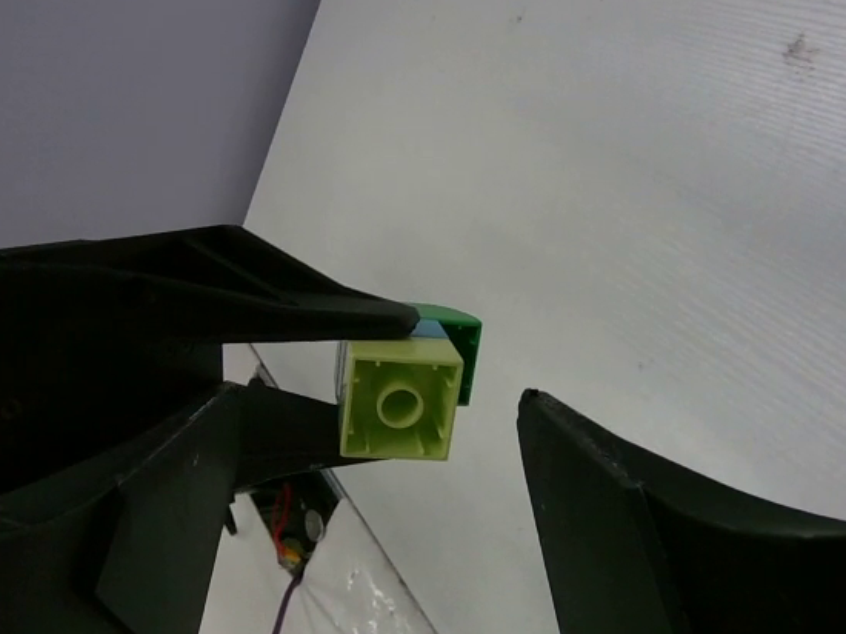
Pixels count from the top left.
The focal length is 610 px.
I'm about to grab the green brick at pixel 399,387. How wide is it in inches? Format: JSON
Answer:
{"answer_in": 1.2}
